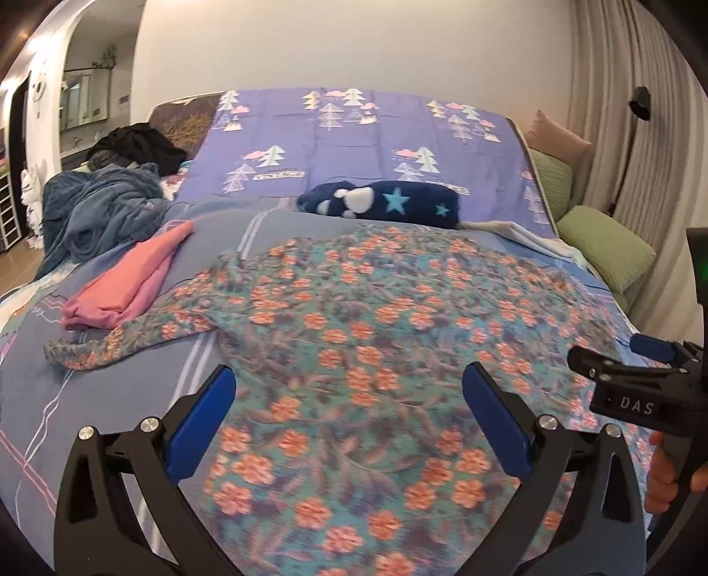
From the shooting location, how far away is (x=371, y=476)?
0.421ft

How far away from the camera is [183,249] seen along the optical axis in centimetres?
45.7

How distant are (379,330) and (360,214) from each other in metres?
0.378

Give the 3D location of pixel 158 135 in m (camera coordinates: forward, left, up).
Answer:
(0.821, 0.837, 0.665)

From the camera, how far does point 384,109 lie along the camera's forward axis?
1.031 meters

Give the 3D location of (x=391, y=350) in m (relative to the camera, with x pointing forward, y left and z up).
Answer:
(0.218, -0.033, -0.051)

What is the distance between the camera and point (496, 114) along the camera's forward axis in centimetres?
109.2

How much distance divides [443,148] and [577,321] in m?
0.957

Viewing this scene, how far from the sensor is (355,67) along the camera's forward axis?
1030 mm

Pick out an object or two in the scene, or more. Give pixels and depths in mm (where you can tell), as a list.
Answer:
- floral garment (376, 310): 253 mm
- bed (110, 376)
- folded pink cloth (127, 283): 334 mm

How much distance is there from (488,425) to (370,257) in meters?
0.270

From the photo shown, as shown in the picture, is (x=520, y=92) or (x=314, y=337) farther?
(x=520, y=92)

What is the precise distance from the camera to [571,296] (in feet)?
1.042

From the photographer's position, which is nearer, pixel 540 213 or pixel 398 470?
pixel 398 470

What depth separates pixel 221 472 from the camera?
12.0cm

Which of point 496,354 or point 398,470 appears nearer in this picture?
point 398,470

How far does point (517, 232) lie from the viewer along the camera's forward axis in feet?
1.453

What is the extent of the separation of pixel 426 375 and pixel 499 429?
13.0 cm
